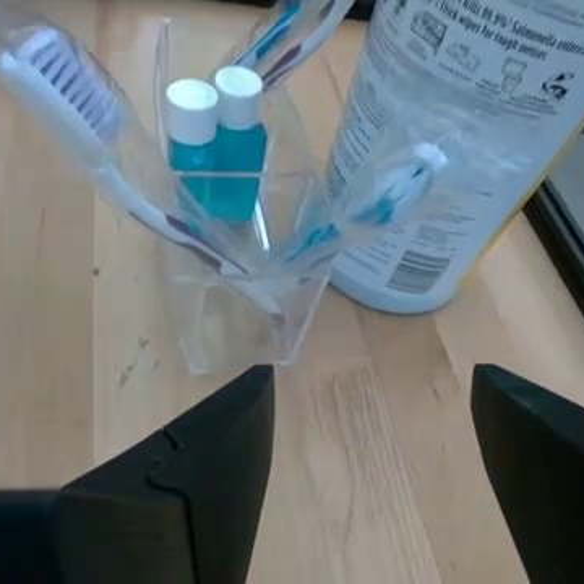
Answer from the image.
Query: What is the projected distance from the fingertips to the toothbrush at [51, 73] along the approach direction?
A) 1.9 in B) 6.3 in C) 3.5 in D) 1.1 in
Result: D)
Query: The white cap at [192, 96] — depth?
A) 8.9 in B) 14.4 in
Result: A)
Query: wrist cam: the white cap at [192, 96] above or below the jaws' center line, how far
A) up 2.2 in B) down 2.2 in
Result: A)
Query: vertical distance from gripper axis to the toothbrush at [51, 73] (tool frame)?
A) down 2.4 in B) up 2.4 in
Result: B)
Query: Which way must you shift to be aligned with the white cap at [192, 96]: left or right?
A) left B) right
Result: A)
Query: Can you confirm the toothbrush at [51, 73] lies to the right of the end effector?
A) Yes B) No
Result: B)
